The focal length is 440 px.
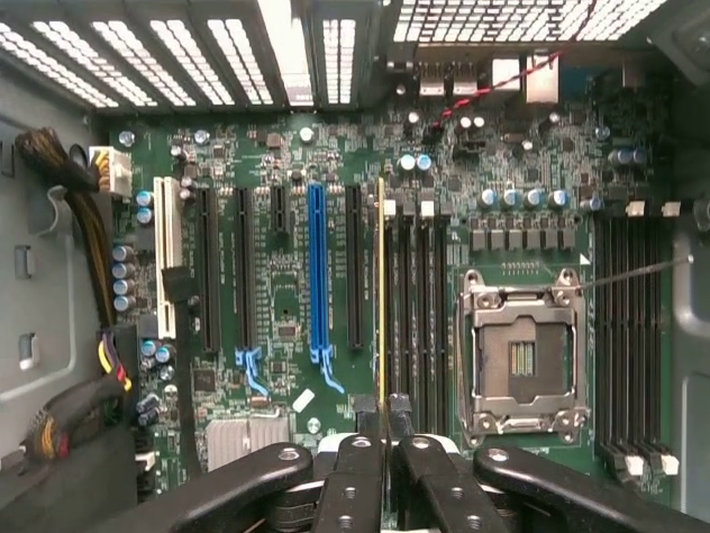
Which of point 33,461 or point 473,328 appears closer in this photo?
point 33,461

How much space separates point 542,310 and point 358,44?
17.2 centimetres

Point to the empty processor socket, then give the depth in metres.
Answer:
[519, 357], 0.253 metres

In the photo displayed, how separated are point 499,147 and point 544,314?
0.10 m

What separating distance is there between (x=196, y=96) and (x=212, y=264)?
8.7 centimetres

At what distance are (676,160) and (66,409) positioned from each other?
1.106 ft

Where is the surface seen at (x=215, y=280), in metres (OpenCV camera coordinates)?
(-0.077, 0.008, 0.244)

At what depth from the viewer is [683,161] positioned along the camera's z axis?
0.25 meters

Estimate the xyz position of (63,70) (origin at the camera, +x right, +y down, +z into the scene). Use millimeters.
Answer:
(-125, -84, 188)

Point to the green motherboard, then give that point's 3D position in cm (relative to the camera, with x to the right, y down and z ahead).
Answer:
(278, 300), at (-4.4, 1.9, 25.1)

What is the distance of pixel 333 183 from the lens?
25.1 centimetres

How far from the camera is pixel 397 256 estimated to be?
0.25 m

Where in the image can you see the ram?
(381, 289)

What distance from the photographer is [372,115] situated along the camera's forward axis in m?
0.25

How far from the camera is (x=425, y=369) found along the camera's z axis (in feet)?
0.82

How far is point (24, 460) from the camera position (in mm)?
177

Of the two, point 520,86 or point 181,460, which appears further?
point 181,460

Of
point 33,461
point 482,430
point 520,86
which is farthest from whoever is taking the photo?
point 482,430

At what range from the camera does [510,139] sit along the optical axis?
0.25 meters

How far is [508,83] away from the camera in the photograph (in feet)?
0.74
